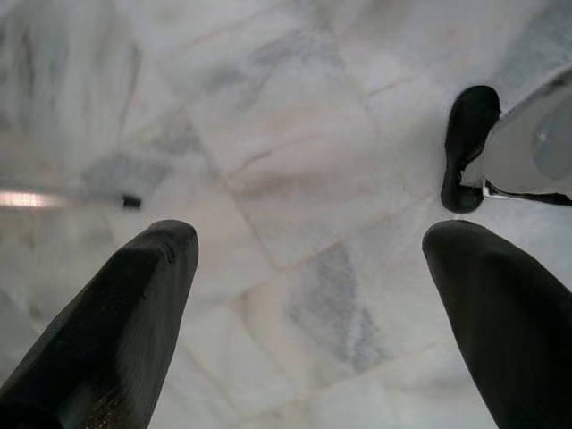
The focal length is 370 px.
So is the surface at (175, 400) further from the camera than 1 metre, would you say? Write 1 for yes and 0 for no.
0
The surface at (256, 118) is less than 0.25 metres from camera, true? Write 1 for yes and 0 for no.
0
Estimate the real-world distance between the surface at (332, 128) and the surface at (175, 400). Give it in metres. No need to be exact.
0.66 metres
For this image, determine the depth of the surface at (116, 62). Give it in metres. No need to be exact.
0.62 metres
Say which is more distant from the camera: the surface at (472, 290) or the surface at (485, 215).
the surface at (485, 215)
